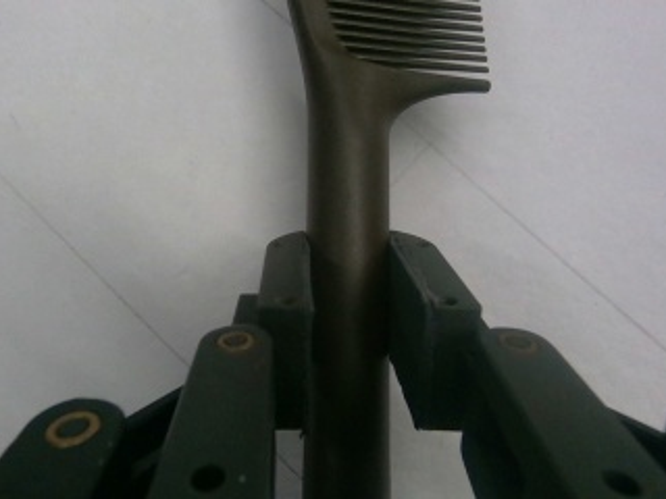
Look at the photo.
How far is point (290,319) from me, looking through this camera? 2.8 inches
What's the camera depth reading for point (186,265)? 4.9 inches
Find any teeth. Give the pixel, then the depth in inches. (411,32), 3.7 inches
